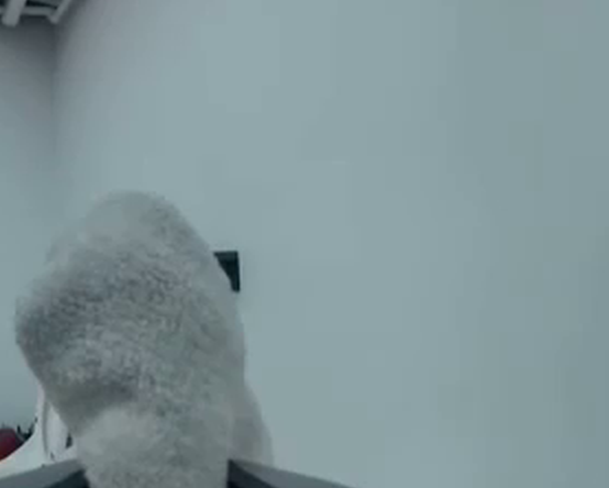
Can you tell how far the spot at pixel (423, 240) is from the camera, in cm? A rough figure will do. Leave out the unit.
61

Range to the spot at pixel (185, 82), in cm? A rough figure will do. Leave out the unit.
89

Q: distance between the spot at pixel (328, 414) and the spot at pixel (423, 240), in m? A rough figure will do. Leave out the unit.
0.39

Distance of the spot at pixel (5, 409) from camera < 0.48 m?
nope

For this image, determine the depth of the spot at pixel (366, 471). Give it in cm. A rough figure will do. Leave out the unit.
63

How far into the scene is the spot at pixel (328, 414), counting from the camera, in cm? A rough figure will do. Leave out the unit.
68

